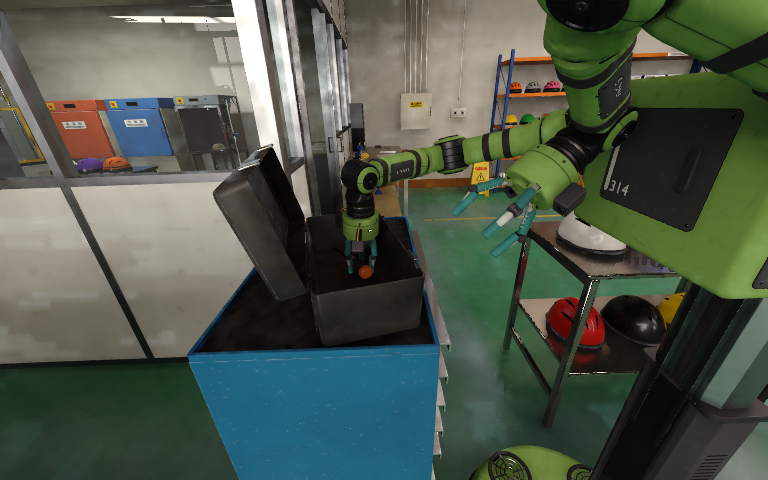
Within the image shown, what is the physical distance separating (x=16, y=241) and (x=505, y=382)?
2.548m

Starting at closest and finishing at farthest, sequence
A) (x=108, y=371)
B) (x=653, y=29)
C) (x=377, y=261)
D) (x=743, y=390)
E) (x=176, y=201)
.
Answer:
1. (x=653, y=29)
2. (x=743, y=390)
3. (x=377, y=261)
4. (x=176, y=201)
5. (x=108, y=371)

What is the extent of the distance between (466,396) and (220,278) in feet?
4.626

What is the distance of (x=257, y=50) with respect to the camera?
3.559 ft

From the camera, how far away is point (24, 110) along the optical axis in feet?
3.811

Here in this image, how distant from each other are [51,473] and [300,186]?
1.628 metres

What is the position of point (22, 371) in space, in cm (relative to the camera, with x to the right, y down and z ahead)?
(-214.8, 78.1, 172.5)

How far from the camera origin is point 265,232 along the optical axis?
421mm

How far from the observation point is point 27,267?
1465 mm

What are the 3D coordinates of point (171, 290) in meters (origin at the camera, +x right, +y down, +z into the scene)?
(-1.125, 0.267, 1.538)

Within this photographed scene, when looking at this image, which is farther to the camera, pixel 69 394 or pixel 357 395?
pixel 69 394

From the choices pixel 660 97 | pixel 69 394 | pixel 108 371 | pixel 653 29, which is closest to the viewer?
pixel 653 29

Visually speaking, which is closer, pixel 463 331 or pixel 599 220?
pixel 599 220

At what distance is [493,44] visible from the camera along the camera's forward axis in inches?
170.72

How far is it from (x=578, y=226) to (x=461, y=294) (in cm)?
124.9

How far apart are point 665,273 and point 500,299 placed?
1.267 m

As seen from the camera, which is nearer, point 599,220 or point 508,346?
point 599,220

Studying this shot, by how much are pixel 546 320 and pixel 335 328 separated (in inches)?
51.57

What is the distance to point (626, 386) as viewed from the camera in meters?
1.512

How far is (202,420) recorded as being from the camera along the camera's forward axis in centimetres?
141.7

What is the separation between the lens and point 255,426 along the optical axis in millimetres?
609

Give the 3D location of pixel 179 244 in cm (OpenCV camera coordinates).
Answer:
(-100.5, 2.2, 142.6)

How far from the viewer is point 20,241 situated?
55.30 inches
